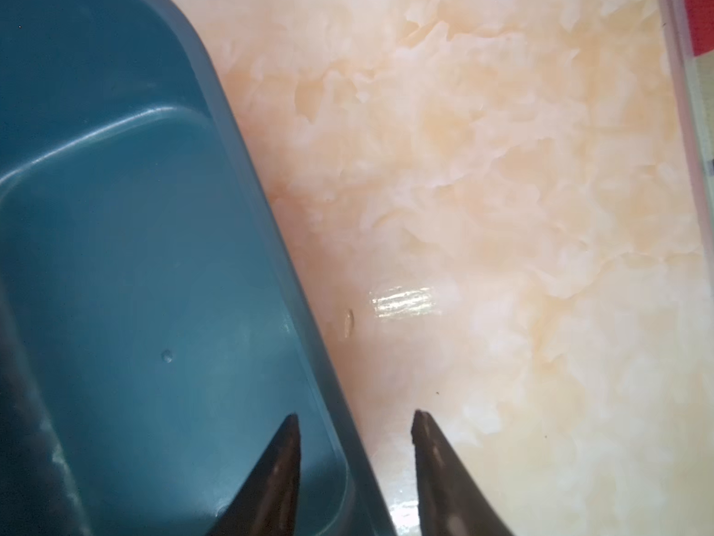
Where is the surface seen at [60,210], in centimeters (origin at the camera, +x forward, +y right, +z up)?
(14.7, -14.3, 2.6)

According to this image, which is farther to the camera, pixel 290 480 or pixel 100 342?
pixel 100 342

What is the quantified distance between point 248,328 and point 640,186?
21.1cm

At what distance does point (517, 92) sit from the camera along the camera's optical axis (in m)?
0.157

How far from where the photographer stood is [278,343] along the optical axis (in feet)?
0.495

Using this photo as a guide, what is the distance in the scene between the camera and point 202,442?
0.150 meters

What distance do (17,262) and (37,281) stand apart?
1.3 centimetres

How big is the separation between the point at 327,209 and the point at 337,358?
0.232 ft

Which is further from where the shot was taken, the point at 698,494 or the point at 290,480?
the point at 698,494

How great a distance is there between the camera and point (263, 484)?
0.067m

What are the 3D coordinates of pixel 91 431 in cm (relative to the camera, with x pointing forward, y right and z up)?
(15.0, -12.8, -7.3)

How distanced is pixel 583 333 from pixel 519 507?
0.087m

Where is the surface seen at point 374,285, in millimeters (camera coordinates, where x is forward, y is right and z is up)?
(156, 9, -8)

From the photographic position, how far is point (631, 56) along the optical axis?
6.21 inches

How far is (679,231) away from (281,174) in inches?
8.17

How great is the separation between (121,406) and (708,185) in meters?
0.315

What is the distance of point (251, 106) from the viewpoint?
155mm

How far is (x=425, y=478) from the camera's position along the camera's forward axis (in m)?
0.080

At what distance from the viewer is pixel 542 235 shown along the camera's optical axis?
15.7cm

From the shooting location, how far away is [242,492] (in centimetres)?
6.6
